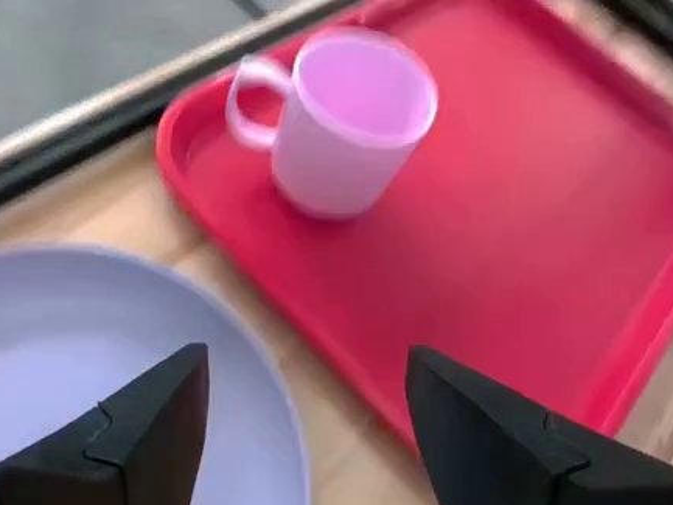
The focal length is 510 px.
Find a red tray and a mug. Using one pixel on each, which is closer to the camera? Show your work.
Red tray: pixel (526, 257), depth ≈ 38.0 cm
Mug: pixel (361, 94), depth ≈ 32.6 cm
Compare the depths: 32.6 < 38.0
Answer: mug
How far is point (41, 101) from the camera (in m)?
1.431
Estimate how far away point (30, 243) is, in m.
0.303
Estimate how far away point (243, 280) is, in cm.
32.2
